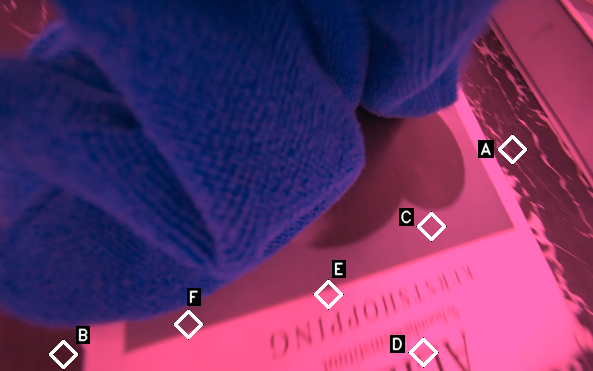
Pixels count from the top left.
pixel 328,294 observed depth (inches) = 3
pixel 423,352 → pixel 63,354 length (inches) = 5
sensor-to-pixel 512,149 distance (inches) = 5
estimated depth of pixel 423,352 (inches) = 3
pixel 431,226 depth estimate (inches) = 4
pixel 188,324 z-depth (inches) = 3
